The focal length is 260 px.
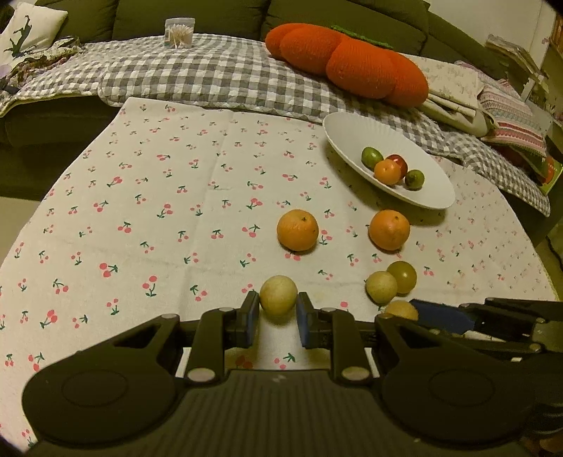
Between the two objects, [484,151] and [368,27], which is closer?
[484,151]

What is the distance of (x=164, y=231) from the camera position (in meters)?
0.21

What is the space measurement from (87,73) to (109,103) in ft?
0.39

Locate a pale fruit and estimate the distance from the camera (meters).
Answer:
[277, 294], 0.153 meters

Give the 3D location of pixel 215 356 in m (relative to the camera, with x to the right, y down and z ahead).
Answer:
(-0.018, 0.036, 0.070)

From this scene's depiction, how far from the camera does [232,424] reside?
43 mm

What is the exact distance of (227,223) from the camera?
23.0cm

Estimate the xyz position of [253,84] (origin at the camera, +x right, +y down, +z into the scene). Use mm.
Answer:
(-40, -243, 371)

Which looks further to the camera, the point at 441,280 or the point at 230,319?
the point at 441,280

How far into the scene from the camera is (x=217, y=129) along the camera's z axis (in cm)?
33.7

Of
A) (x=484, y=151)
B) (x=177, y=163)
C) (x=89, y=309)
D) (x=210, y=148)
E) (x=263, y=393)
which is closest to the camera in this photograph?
(x=263, y=393)

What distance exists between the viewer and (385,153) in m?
0.37

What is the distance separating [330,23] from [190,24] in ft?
1.66

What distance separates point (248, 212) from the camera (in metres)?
0.24

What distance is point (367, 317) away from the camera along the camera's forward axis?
0.19 meters

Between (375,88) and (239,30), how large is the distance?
597 millimetres

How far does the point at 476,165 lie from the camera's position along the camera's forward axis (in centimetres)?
45.3

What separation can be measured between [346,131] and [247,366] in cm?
32.7
